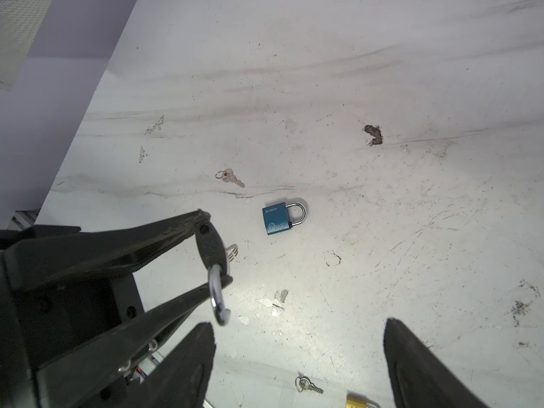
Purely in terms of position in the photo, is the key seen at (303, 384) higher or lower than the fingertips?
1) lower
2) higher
1

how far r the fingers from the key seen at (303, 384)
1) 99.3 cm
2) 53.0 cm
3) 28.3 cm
3

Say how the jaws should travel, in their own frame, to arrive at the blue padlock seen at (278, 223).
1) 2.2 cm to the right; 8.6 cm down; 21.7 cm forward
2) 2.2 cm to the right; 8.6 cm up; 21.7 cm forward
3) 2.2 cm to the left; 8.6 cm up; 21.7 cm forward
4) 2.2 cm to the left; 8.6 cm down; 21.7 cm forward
4

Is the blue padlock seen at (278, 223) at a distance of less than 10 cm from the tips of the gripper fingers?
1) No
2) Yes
1

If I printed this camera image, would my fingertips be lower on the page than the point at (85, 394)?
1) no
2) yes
1

